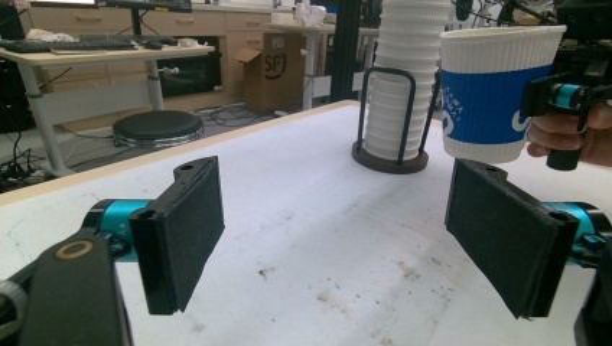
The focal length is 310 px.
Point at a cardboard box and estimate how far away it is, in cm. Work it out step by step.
Pixel: (273, 68)
Opposite edges: (269, 33), (269, 110)
Size in the image = 110 - 33 = 77 px
Physical size ≈ 62.6 cm
Distance from the camera = focal length × physical size / size in the image = 310 × 62.6 / 77 = 252.0 cm
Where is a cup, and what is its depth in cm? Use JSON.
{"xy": [495, 58], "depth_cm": 20.2}
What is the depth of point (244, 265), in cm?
24.9
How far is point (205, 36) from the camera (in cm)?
263.4
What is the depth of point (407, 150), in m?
0.414
